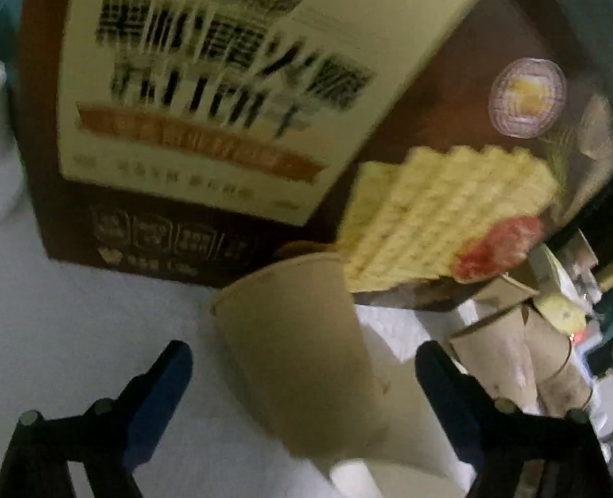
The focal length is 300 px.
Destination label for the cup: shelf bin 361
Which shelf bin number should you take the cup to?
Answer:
Bin 361
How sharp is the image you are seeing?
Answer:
Somewhat blurry and grainy
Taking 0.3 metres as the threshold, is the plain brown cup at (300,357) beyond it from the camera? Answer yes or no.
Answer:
no
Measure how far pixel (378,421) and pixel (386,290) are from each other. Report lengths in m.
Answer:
~0.113 metres
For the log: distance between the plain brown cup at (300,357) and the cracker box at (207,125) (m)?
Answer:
Approximately 0.095 metres.
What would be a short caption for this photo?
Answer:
Gripper reaching toward brown paper cups
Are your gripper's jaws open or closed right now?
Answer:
Open
